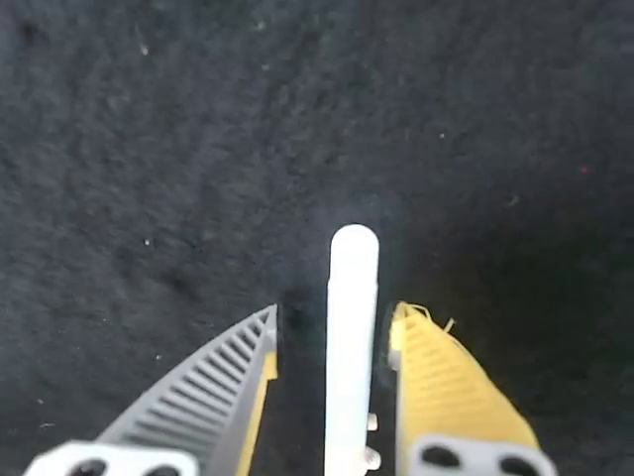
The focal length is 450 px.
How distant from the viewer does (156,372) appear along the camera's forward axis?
0.512ft

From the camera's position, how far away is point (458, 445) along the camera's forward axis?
88 millimetres

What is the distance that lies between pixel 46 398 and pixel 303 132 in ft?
0.482

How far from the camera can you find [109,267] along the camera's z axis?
13.9 centimetres

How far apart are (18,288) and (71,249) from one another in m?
0.029

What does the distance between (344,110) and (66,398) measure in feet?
0.492

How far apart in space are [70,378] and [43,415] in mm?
30

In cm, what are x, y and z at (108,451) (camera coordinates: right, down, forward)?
(-3.3, 3.6, 7.4)

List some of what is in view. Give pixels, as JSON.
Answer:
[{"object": "pen", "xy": [352, 336]}]

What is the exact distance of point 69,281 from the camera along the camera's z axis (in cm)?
14.4

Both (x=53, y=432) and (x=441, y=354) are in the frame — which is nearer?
(x=441, y=354)

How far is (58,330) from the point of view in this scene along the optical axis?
15.5 cm

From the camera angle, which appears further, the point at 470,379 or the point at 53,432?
the point at 53,432

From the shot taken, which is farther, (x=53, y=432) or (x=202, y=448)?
(x=53, y=432)

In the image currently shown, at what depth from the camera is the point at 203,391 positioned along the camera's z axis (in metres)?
0.095

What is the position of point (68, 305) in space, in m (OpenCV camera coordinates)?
(-0.078, 0.024, 0.149)

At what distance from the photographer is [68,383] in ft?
0.548

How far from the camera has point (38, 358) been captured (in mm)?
164
